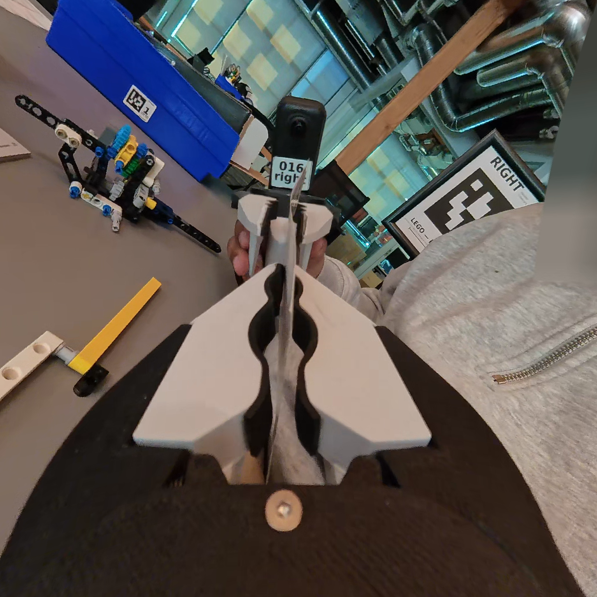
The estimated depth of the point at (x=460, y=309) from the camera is 292 millimetres.
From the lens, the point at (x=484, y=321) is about 262 millimetres away.
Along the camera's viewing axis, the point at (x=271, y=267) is 127 millimetres out.
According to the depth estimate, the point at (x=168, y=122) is 476 millimetres from the camera.
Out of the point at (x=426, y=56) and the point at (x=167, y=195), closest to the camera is the point at (x=167, y=195).
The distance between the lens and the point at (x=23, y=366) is 119 millimetres.
